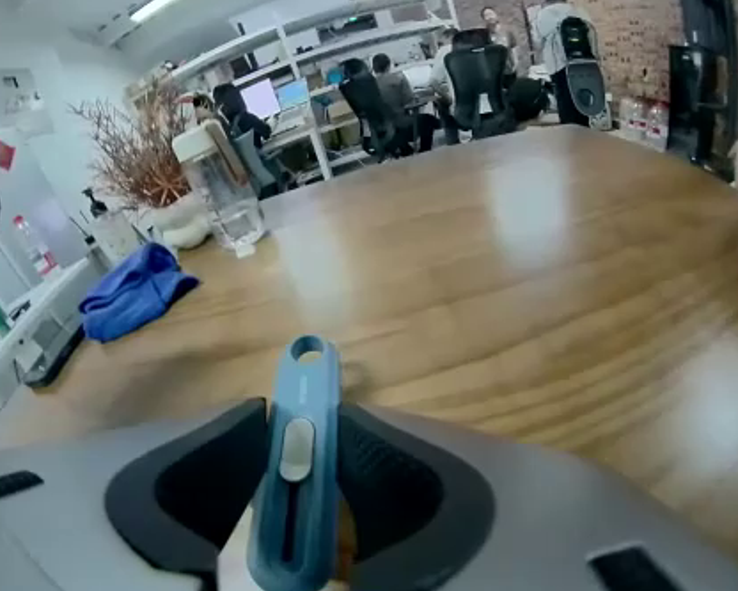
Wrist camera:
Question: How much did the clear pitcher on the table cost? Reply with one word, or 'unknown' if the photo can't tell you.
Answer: Unknown

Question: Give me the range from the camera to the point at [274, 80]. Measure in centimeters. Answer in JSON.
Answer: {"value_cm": 213.9}

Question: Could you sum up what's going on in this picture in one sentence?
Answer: A gripper holds a blue utility knife over a wooden table with a blue cloth and a clear pitcher on it, while people sit at desks in an office behind.

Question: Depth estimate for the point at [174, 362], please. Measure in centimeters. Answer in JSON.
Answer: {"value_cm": 18.3}

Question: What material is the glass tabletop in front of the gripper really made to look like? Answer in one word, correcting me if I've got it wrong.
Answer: Wood

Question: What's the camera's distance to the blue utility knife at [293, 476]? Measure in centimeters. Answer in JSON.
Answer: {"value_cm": 9.4}

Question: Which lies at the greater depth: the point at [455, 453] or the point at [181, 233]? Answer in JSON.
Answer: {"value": "point at [181, 233]"}

